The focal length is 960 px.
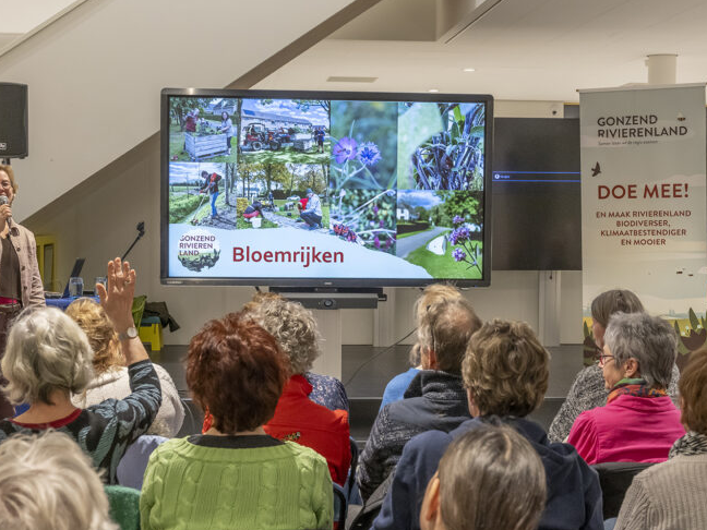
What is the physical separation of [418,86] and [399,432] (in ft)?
31.9

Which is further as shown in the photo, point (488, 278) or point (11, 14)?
point (11, 14)

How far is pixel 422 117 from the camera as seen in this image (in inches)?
251

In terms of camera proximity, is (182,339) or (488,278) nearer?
(488,278)

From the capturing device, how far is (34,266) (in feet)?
16.7

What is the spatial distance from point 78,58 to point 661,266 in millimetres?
4737

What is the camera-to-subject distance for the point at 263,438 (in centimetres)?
214

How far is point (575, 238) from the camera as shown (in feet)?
28.4

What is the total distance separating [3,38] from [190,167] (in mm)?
6027

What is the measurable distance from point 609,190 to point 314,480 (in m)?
5.65

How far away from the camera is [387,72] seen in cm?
1077

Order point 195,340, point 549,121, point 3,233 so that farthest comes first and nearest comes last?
1. point 549,121
2. point 3,233
3. point 195,340

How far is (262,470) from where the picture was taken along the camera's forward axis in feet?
6.74

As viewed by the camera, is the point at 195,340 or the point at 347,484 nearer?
the point at 195,340

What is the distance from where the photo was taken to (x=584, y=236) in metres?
7.34

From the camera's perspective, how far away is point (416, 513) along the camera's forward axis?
7.02ft

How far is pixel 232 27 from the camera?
7.44 metres

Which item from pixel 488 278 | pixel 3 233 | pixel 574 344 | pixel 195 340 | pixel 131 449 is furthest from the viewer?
pixel 574 344

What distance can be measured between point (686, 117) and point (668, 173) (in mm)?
433

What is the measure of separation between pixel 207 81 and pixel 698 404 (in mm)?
5773

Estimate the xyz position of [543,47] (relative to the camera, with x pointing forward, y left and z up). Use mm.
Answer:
(9001, -1775, 2029)

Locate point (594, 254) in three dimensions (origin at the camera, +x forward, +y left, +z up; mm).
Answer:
(7315, -1825, 78)

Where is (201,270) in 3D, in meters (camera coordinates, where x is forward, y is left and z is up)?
(6.32, 1.00, -0.04)
